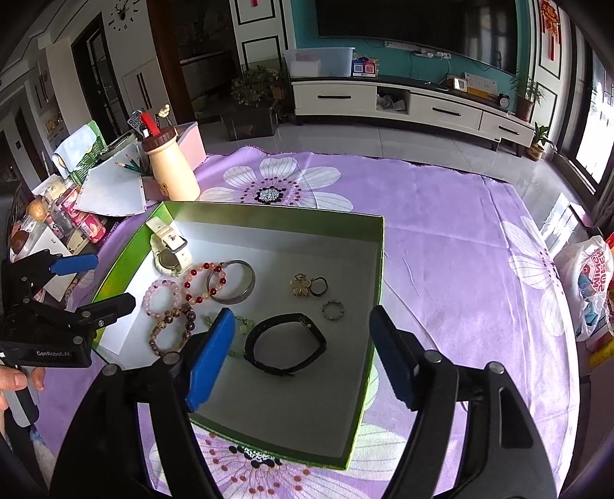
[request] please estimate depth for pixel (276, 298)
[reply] Looks like 0.246m.
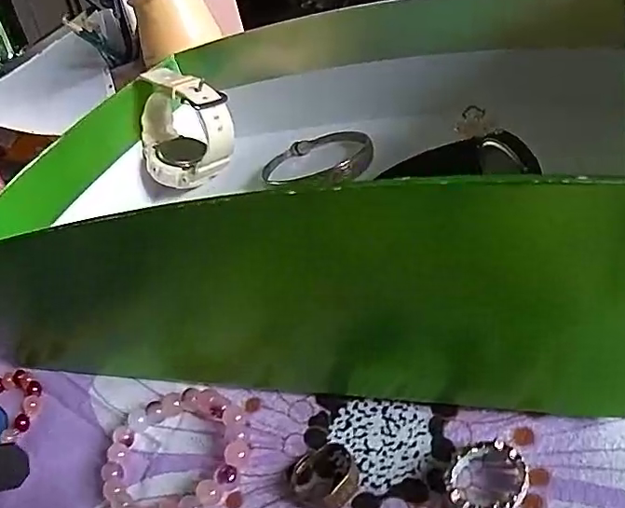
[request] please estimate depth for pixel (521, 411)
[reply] Looks like 0.146m.
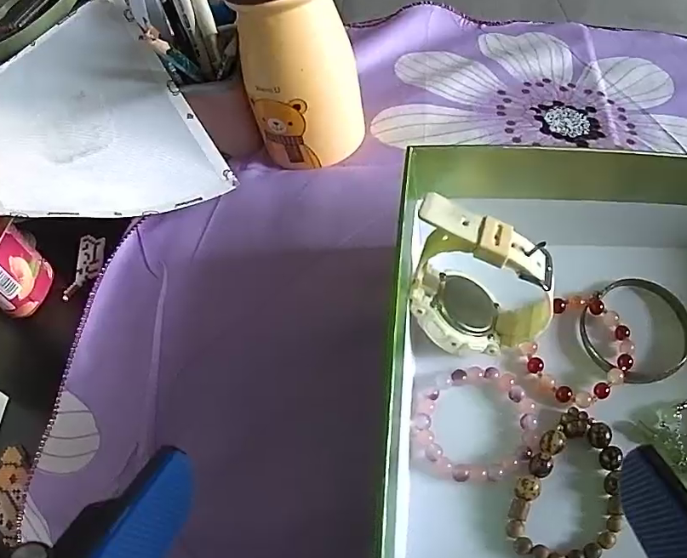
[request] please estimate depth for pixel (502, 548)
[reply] Looks like 0.190m.
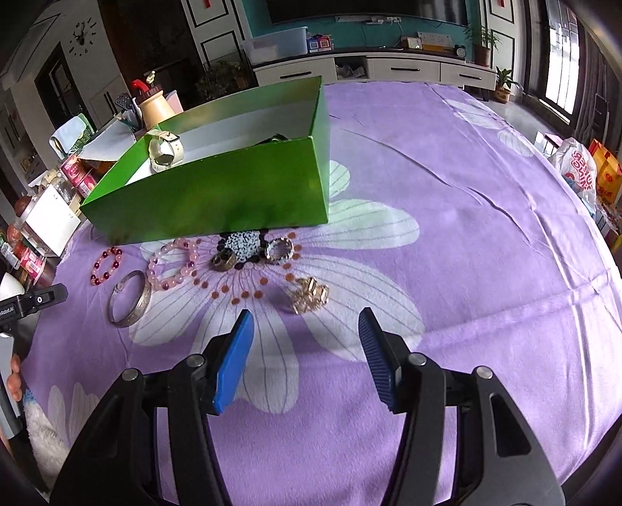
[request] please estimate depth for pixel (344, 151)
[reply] Looks like 0.247m.
